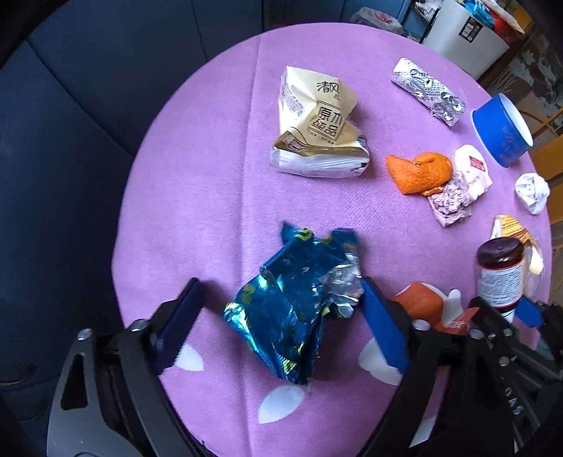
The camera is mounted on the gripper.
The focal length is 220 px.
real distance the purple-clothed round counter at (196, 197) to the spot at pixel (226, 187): 20 millimetres
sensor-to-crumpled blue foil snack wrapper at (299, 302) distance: 95 millimetres
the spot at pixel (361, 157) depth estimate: 117 millimetres
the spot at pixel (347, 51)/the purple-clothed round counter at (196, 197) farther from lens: the spot at pixel (347, 51)
